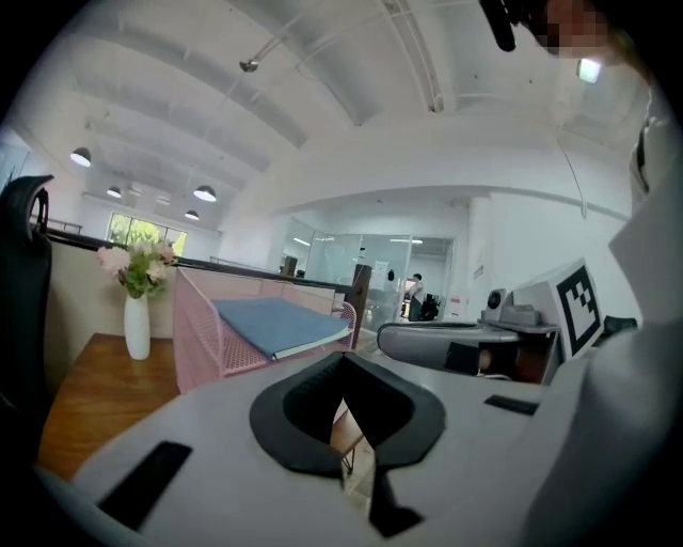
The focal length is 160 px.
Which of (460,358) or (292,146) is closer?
(460,358)

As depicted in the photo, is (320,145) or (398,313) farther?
(398,313)

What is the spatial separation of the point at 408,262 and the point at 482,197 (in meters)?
2.20

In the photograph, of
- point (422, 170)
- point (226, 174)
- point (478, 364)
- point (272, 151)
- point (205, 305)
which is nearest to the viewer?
point (478, 364)

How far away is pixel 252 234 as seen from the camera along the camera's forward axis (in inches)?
145.90

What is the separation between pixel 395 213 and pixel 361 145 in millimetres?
1836

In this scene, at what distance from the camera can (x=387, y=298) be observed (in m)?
3.55

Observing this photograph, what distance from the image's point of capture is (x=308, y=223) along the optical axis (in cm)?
409.4

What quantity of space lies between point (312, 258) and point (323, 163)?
97.25 inches

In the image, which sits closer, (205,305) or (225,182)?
(205,305)

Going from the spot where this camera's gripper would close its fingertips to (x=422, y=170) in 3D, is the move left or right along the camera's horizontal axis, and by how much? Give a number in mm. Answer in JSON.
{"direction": "right", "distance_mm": 838}

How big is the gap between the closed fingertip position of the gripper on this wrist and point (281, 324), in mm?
141

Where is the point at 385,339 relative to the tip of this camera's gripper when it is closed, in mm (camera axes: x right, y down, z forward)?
(25, -3, 5)

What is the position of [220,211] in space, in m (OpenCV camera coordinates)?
(-4.548, -2.314, 4.957)

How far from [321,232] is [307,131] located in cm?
249.0

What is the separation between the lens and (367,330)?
3.72 meters

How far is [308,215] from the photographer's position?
13.147ft

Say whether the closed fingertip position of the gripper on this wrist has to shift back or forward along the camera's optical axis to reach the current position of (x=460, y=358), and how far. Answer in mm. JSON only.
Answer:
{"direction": "back", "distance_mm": 27}

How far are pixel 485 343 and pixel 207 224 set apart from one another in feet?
23.26

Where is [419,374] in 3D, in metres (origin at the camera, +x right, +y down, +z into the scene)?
(0.045, 0.059, 0.079)

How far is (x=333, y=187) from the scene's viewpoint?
212.0 cm

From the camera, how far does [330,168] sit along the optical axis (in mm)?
2214

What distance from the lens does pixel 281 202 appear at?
2.84m

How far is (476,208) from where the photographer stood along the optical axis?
1.93 m

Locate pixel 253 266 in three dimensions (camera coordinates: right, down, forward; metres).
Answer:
(-2.065, -0.150, 3.467)

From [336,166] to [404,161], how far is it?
1042mm

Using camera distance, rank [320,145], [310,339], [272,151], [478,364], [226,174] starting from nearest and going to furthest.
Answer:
[478,364]
[310,339]
[320,145]
[272,151]
[226,174]
